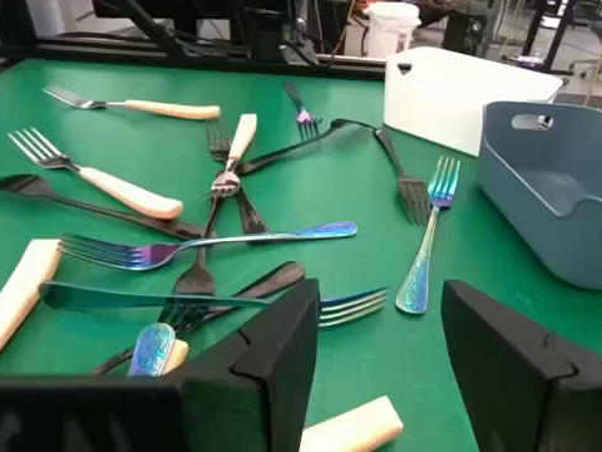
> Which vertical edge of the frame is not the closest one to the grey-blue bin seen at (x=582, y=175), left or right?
left
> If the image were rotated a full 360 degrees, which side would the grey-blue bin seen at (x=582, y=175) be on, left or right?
right
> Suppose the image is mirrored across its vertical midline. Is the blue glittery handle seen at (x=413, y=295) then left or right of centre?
left
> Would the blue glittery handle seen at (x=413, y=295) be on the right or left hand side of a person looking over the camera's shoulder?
right
